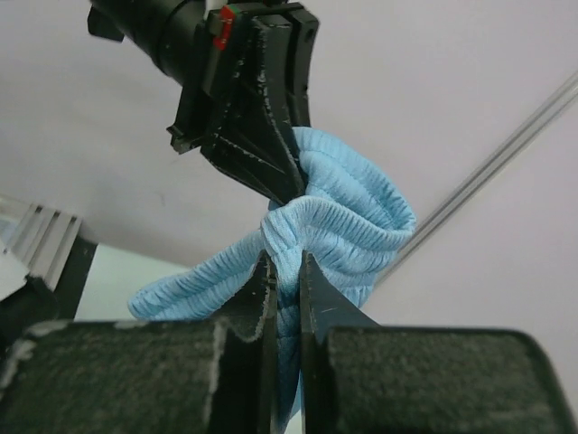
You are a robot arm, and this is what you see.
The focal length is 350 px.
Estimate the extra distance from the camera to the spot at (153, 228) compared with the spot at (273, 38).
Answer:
59.1 cm
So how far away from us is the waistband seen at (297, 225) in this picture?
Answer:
12.9 cm
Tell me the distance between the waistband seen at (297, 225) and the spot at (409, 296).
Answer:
85.3 cm
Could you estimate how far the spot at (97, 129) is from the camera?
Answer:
60.5 cm
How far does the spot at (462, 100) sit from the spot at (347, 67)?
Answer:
26.5 cm
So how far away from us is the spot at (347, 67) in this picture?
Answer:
62.2 cm
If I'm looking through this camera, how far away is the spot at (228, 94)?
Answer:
19.6 cm
